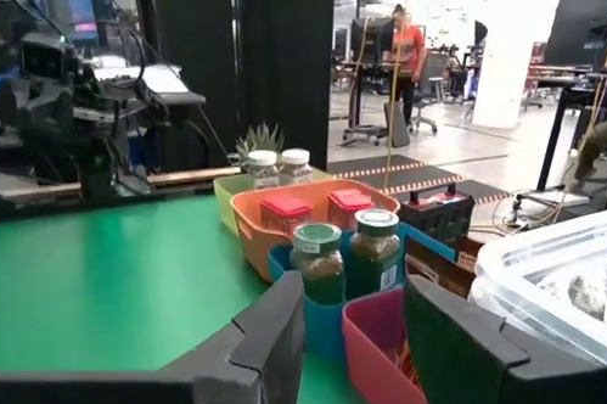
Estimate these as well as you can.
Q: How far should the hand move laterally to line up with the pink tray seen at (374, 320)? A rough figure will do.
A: Right: 0.04 m.
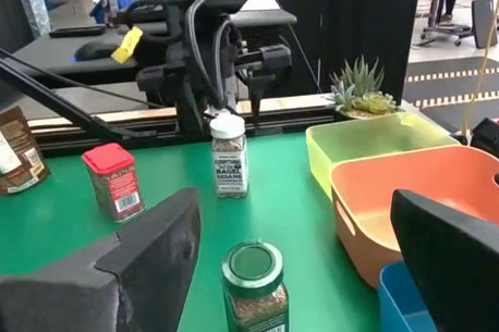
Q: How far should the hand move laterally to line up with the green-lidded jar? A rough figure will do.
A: Left: 0.02 m.
